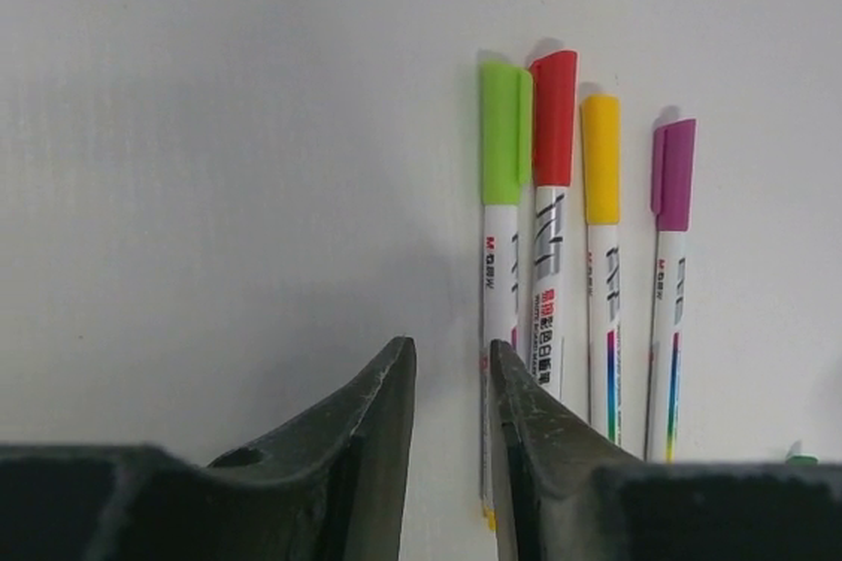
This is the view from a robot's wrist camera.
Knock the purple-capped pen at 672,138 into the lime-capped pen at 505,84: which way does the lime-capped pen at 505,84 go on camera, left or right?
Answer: left
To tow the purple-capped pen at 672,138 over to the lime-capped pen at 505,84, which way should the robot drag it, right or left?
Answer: left
